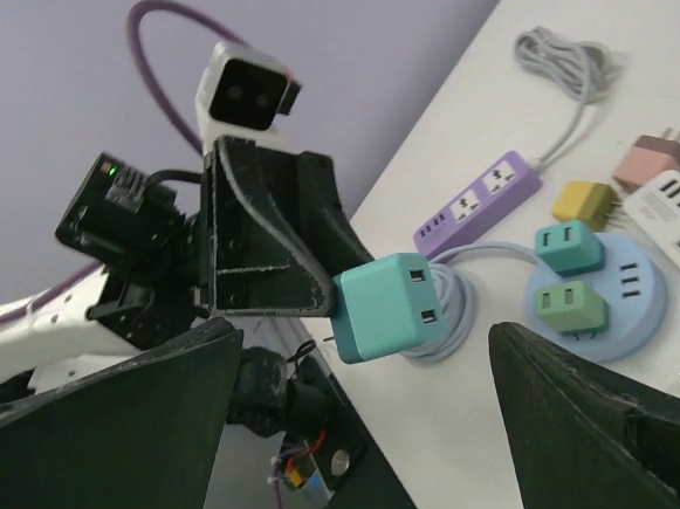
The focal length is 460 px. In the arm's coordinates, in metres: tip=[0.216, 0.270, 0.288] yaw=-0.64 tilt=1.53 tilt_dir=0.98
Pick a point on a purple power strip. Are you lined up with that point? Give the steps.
Purple power strip: at (510, 180)
Going straight down, the gripper lands at: (665, 471)
Offset right in the picture: about -0.043 m
Offset up in the picture: about 0.295 m
Picture right, in the arm's axes = (cos(yaw), sin(yaw)) = (cos(-0.64), sin(-0.64)) = (0.802, -0.597)
Picture up, in the arm's axes = (-sin(yaw), cos(yaw)) = (0.597, 0.802)
Move = offset right * picture right + offset up * picture up = -0.043 * (0.802, -0.597) + 0.295 * (0.597, 0.802) = (0.142, 0.262) m
Target = tip + move = (0.216, 0.270) + (0.142, 0.262) = (0.358, 0.532) m
Distance to move = sqrt(0.142^2 + 0.262^2) = 0.298 m
Lined up (within 0.02 m)? 0.298 >= 0.02, so no
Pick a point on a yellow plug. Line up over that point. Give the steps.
Yellow plug: at (591, 201)
Going straight down, the gripper lands at: (665, 471)
Offset right in the picture: about 0.023 m, ignoring height (the point only appears left of the landing spot because of the viewpoint)
Offset up in the picture: about 0.220 m
Picture right, in the arm's axes = (cos(yaw), sin(yaw)) = (cos(-0.64), sin(-0.64)) = (0.802, -0.597)
Picture up, in the arm's axes = (-sin(yaw), cos(yaw)) = (0.597, 0.802)
Move = offset right * picture right + offset up * picture up = 0.023 * (0.802, -0.597) + 0.220 * (0.597, 0.802) = (0.150, 0.163) m
Target = tip + move = (0.216, 0.270) + (0.150, 0.163) = (0.366, 0.433) m
Distance to move = sqrt(0.150^2 + 0.163^2) = 0.222 m
Lined up before the move (within 0.02 m)? 0.222 >= 0.02, so no
